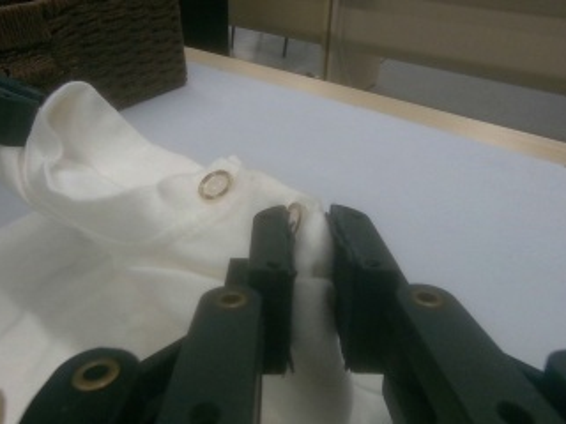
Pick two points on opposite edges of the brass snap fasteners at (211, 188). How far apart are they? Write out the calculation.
Physical size ~ 1.4 cm
Endpoints: (202, 198), (228, 172)
Size in the image = sqrt((228 - 202)**2 + (198 - 172)**2) = 37 px
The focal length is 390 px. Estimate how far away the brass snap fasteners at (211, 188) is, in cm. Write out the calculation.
Depth = focal length * physical size / size in the image = 390 * 1.4 / 37 = 14.8 cm
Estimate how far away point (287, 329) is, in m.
0.076
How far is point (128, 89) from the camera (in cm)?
41.0
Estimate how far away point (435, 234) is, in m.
0.262
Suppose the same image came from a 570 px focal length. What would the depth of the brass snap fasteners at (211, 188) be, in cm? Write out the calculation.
Depth = focal length * physical size / size in the image = 570 * 1.4 / 37 = 21.6 cm
